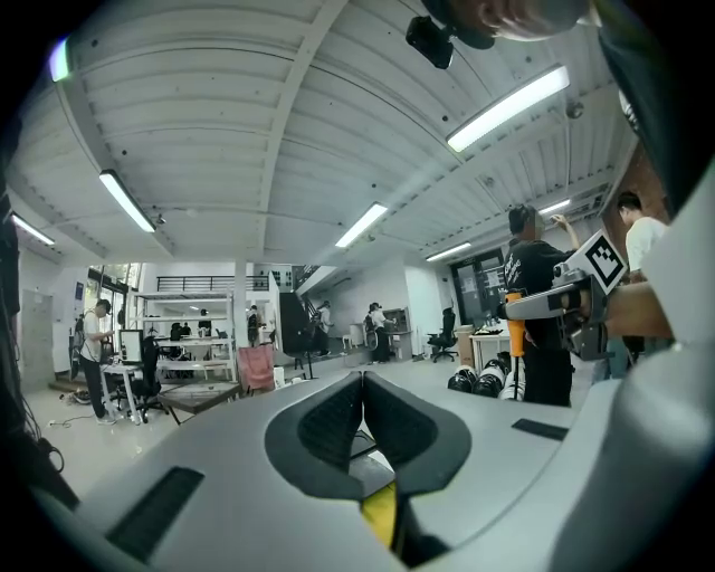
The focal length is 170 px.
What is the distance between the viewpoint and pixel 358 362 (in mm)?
4147

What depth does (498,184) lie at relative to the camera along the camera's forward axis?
2066mm

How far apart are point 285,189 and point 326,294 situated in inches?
200.86

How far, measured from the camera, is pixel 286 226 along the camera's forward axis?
8.979ft

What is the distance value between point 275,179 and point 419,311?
420.2cm

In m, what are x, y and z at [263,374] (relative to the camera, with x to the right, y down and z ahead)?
(-1.810, 1.593, 2.658)

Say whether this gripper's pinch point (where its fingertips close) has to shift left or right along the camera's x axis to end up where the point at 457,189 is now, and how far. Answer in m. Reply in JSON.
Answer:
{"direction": "right", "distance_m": 1.487}

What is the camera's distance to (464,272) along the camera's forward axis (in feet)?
17.301

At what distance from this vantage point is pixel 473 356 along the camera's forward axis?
2022 mm

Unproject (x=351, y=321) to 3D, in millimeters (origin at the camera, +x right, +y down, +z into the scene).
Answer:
(-367, 1151, 5786)

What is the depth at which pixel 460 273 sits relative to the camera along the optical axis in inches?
210.92

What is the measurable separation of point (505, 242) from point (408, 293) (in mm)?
3529

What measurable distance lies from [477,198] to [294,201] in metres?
3.028

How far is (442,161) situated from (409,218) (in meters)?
1.124

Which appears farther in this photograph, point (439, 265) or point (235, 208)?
point (439, 265)

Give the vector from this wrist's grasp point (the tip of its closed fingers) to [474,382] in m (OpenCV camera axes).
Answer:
(1.253, 1.014, 1.452)

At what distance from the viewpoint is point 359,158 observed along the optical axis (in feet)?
5.358

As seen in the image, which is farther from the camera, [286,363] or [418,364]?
[418,364]

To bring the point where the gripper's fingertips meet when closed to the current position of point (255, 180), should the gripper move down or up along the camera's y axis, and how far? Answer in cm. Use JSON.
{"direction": "up", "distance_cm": 134.6}

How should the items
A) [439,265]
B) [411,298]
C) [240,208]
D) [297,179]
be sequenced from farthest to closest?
[439,265] > [411,298] > [240,208] > [297,179]

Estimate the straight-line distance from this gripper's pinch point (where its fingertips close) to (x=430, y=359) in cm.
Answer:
446.9

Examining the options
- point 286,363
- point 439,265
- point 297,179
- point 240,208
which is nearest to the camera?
point 297,179

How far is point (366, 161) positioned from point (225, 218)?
2.285 metres

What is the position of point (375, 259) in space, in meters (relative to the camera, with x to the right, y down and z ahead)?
(0.411, -0.833, 4.945)

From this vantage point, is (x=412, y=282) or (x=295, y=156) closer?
(x=295, y=156)

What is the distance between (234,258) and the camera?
307.5 centimetres

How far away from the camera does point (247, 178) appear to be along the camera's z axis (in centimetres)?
157.9
